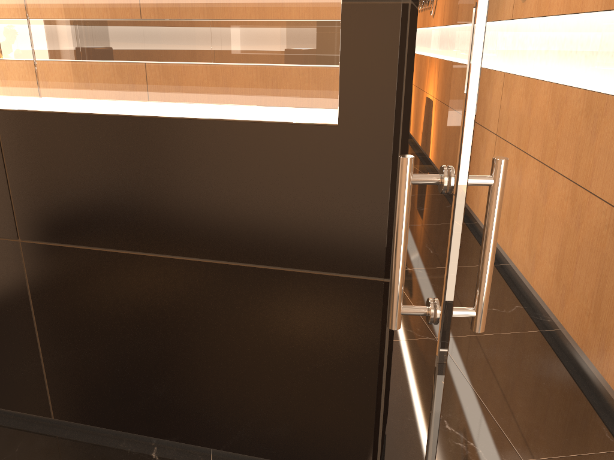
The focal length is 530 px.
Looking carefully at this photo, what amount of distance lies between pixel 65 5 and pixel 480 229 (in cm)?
417

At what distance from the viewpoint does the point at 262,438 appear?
2184 millimetres

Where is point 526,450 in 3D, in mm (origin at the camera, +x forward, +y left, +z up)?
(2351, -972, -977)

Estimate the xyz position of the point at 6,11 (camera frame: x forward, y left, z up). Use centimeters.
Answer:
(182, 103, 75)

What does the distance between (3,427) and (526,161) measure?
141 inches

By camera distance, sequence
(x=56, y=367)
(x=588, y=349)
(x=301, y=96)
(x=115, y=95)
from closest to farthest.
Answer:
1. (x=301, y=96)
2. (x=115, y=95)
3. (x=56, y=367)
4. (x=588, y=349)

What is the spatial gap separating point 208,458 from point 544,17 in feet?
11.2

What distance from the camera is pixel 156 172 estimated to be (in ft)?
6.20

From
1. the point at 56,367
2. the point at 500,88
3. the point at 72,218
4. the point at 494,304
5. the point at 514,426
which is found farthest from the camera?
the point at 500,88

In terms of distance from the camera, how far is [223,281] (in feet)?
6.48

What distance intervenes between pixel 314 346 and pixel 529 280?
2.32 metres

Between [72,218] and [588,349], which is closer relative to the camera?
[72,218]

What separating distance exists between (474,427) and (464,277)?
5.57ft

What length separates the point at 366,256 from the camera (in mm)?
1807

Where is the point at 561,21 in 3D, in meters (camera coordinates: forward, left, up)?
(3.31, -1.58, 1.30)

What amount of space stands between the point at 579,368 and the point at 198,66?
8.43ft

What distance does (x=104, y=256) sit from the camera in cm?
207

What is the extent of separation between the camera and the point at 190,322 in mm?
2072

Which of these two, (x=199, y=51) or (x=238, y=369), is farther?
(x=238, y=369)

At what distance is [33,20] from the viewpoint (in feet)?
5.94

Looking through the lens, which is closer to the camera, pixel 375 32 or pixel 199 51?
pixel 375 32

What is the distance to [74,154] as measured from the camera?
1944mm

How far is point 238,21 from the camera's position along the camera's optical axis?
1.65 metres
